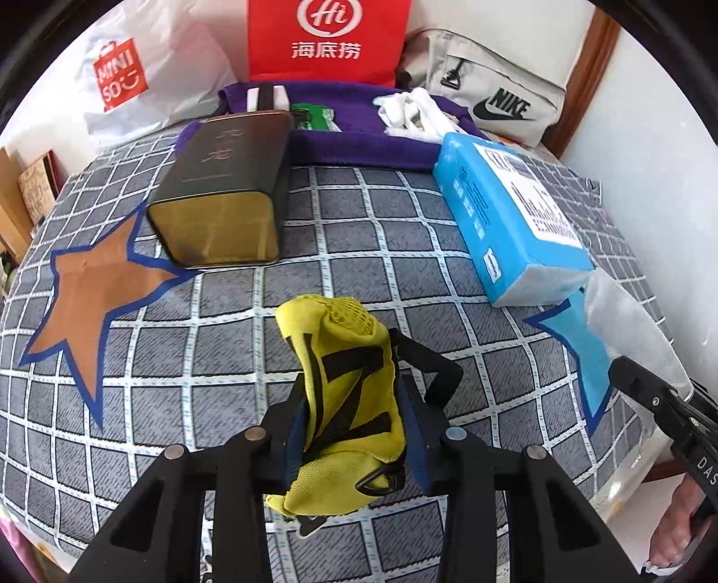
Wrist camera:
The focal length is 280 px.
Query: So how far away from us is the spot at x=272, y=272 in this picture in centimetres?
Result: 17.0
Query: Give me the range from the camera to the spot at x=423, y=288. Give it in centimetres.
Result: 18.1
Query: Depth comparison between the spot at x=404, y=514 and the spot at x=304, y=205: which is farther?
Result: spot at x=304, y=205
Query: Say whether the spot at x=148, y=234 sits closer to the lens than the spot at x=193, y=361 does. (yes/no)
Result: No
